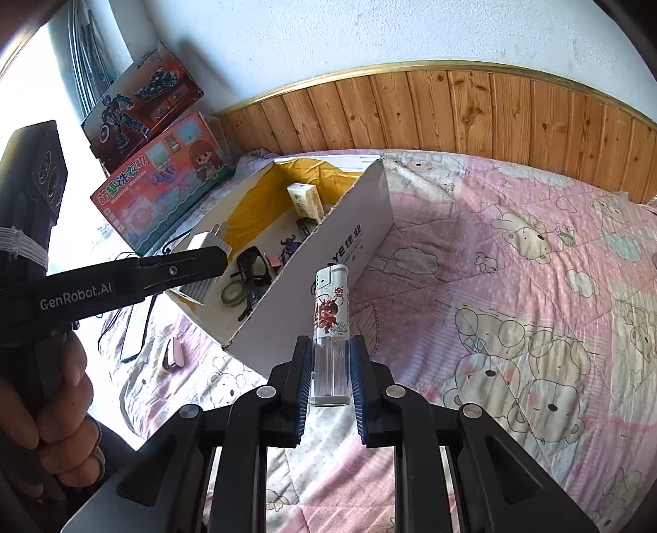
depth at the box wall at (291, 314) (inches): 9.4
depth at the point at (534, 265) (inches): 10.5
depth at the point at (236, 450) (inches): 2.0
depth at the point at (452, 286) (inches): 11.5
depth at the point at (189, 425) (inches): 2.2
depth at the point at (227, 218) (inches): 15.8
